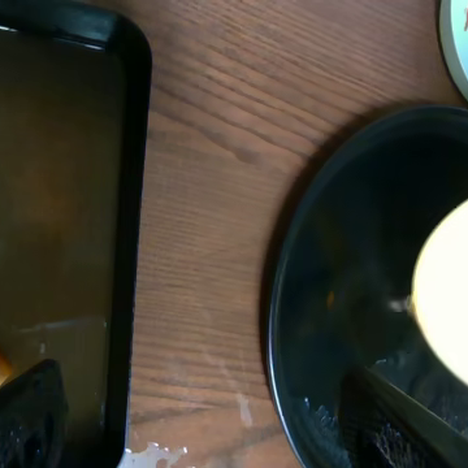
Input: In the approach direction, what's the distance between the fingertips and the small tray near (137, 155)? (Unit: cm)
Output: 18.1 cm.
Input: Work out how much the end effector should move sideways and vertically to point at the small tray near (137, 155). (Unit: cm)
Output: Left: 3.9 cm, then up: 0.3 cm.
